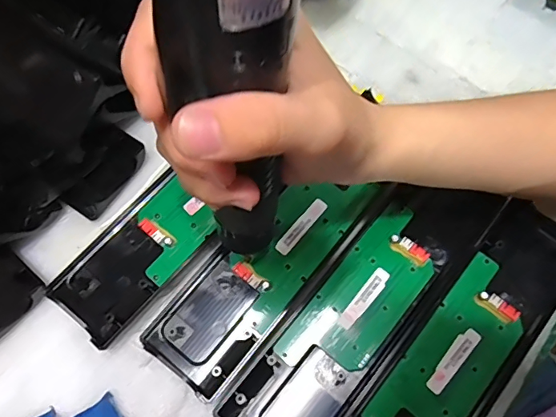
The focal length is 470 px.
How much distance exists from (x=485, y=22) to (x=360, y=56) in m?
0.114

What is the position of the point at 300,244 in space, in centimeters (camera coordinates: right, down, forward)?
(1.7, 2.6, 33.9)

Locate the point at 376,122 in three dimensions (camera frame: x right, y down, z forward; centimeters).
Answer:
(4.5, -3.8, 21.3)

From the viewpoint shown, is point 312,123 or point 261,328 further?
point 261,328

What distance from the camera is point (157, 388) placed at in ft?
1.039

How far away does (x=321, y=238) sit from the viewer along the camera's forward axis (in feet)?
1.115

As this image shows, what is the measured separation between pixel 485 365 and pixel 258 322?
15.2cm

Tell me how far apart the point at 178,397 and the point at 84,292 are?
9.9 centimetres

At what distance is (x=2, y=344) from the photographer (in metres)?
0.335

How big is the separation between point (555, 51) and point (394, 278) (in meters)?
0.246

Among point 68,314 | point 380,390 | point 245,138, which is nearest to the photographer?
point 245,138

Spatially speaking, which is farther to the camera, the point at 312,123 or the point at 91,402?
the point at 91,402

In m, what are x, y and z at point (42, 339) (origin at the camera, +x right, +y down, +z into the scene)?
(-0.164, 0.092, 0.332)

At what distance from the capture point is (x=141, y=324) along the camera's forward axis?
335 mm

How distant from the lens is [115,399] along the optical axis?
0.314 meters

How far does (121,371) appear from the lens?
321 mm

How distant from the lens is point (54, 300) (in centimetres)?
32.7

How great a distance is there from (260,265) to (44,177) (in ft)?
0.550

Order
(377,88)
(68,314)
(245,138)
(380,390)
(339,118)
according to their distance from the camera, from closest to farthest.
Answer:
(245,138)
(339,118)
(380,390)
(68,314)
(377,88)

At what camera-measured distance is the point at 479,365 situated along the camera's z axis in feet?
0.994

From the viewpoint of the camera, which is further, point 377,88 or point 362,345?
point 377,88

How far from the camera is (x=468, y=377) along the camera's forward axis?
30.1cm

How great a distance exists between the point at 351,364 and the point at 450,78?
0.243m
